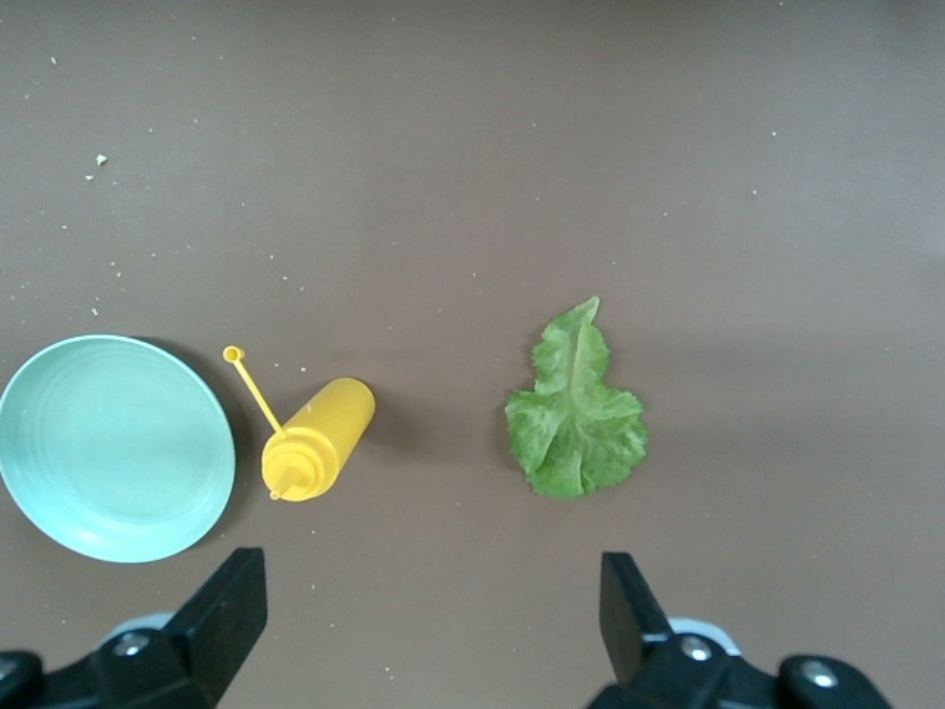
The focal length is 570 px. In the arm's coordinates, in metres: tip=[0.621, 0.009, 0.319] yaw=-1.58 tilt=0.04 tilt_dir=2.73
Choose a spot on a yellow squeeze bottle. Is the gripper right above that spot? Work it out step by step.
Yellow squeeze bottle: at (306, 451)
Where the gripper would land: (465, 369)
Offset right in the picture ≈ -0.091 m
Offset up in the picture ≈ -0.022 m
Picture right, in the arm's axes = (cos(yaw), sin(yaw)) = (cos(-1.58), sin(-1.58)) = (-0.009, -1.000)
Picture up, in the arm's axes = (-sin(yaw), cos(yaw)) = (1.000, -0.009)
Move = offset right × picture right + offset up × picture up = -0.091 × (-0.009, -1.000) + (-0.022) × (1.000, -0.009) = (-0.021, 0.091) m
Target = tip + move = (0.621, 0.009) + (-0.021, 0.091) = (0.600, 0.100) m
Distance to move = √((-0.021)² + 0.091²) = 0.093 m
Lined up (within 0.02 m)? 0.093 ≥ 0.02, so no
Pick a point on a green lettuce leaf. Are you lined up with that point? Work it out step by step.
Green lettuce leaf: at (576, 429)
Where the gripper would land: (465, 369)
Offset right in the picture ≈ 0.092 m
Offset up in the picture ≈ -0.049 m
Picture right, in the arm's axes = (cos(yaw), sin(yaw)) = (cos(-1.58), sin(-1.58)) = (-0.009, -1.000)
Picture up, in the arm's axes = (-sin(yaw), cos(yaw)) = (1.000, -0.009)
Move = offset right × picture right + offset up × picture up = 0.092 × (-0.009, -1.000) + (-0.049) × (1.000, -0.009) = (-0.050, -0.092) m
Target = tip + move = (0.621, 0.009) + (-0.050, -0.092) = (0.571, -0.083) m
Distance to move = √((-0.050)² + (-0.092)²) = 0.105 m
Lined up (within 0.02 m)? 0.105 ≥ 0.02, so no
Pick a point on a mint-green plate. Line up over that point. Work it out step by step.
Mint-green plate: at (120, 458)
Where the gripper would land: (465, 369)
Offset right in the picture ≈ -0.300 m
Offset up in the picture ≈ -0.074 m
Picture right, in the arm's axes = (cos(yaw), sin(yaw)) = (cos(-1.58), sin(-1.58)) = (-0.009, -1.000)
Picture up, in the arm's axes = (-sin(yaw), cos(yaw)) = (1.000, -0.009)
Move = offset right × picture right + offset up × picture up = -0.300 × (-0.009, -1.000) + (-0.074) × (1.000, -0.009) = (-0.071, 0.301) m
Target = tip + move = (0.621, 0.009) + (-0.071, 0.301) = (0.550, 0.310) m
Distance to move = √((-0.071)² + 0.301²) = 0.309 m
Lined up before moving (within 0.02 m)? 0.309 ≥ 0.02, so no
